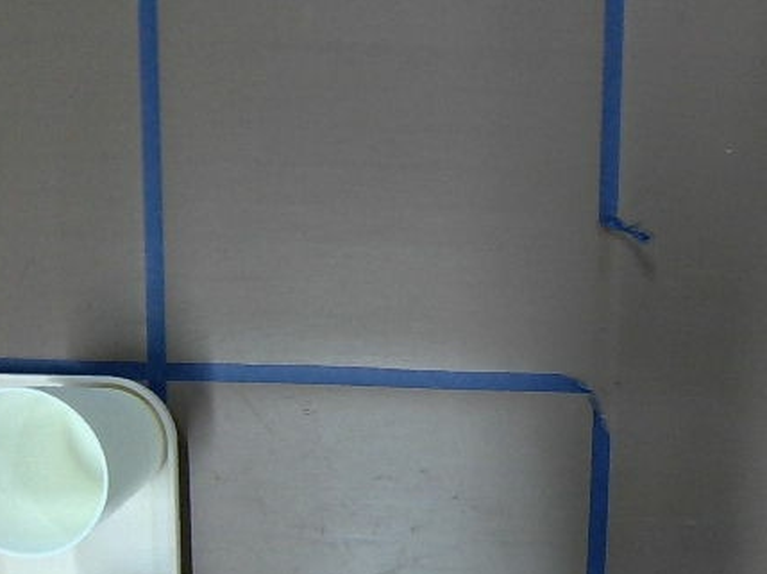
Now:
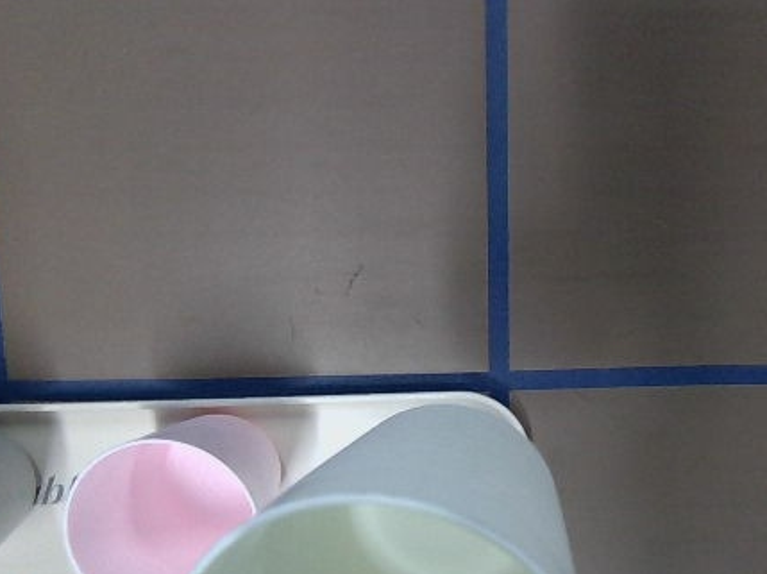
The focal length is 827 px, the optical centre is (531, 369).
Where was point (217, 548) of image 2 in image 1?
out of view
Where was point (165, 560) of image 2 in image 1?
out of view
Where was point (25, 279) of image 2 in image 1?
out of view
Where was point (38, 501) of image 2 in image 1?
out of view
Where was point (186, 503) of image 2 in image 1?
out of view
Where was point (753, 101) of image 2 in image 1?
[390, 125]
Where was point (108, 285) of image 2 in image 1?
out of view
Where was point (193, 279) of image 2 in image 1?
out of view
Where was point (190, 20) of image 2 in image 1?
out of view
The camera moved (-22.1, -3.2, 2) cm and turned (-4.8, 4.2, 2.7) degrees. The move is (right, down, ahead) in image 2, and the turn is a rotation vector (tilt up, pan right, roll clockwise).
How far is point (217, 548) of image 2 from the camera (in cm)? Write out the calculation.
Match in image 1: out of view, so can't triangulate
Depth by eye ≈ 15.6 cm
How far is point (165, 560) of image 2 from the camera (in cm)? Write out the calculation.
Match in image 1: out of view, so can't triangulate
Depth by eye ≈ 37.8 cm
